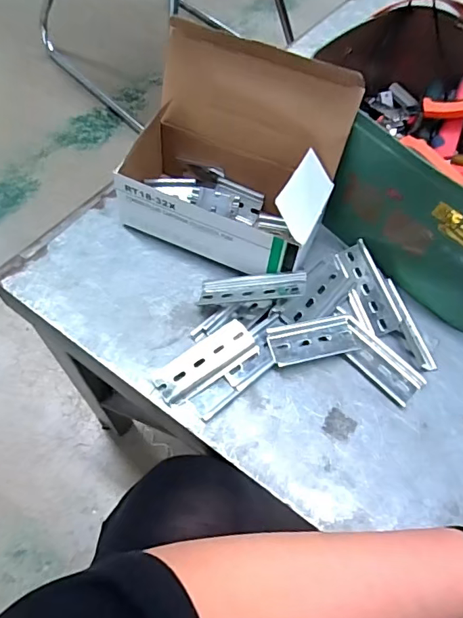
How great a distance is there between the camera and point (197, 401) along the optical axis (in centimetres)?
40.0

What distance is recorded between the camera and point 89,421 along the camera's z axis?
82.0 centimetres

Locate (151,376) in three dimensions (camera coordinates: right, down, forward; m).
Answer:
(-0.069, 0.058, 0.410)

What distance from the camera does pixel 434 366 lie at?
430 mm

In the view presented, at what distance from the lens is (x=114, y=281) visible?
1.506 feet

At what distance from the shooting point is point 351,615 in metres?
0.26

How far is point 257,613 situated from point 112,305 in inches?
11.25

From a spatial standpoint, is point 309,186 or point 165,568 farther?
point 309,186

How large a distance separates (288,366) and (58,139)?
0.99 meters

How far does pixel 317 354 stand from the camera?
16.54 inches

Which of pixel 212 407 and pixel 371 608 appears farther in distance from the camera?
pixel 212 407

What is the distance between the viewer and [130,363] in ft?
1.36

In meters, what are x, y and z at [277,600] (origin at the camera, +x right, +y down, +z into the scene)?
(0.024, 0.154, 0.251)

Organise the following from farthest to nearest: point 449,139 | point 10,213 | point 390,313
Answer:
1. point 10,213
2. point 449,139
3. point 390,313

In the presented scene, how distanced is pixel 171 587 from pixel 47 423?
2.104 feet

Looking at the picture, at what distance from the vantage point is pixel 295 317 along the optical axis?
0.44 m

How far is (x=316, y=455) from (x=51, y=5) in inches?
53.89

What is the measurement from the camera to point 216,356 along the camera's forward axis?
1.341 ft

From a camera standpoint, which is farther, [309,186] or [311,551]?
[309,186]

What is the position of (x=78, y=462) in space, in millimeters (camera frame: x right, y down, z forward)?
(-256, 256, 795)

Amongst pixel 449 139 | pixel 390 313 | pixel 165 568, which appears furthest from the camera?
pixel 449 139

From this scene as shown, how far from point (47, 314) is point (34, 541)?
503 mm
